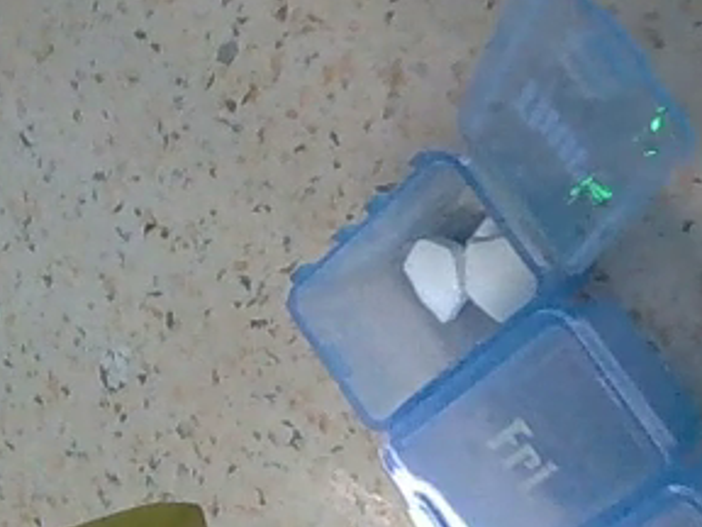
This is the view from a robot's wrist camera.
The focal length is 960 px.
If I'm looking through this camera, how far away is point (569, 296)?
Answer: Estimated at 13.4 cm.
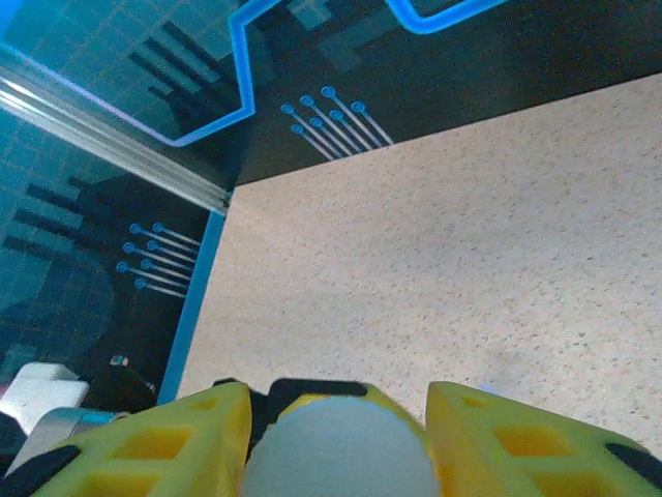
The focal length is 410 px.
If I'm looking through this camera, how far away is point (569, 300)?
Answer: Estimated at 36.3 cm.
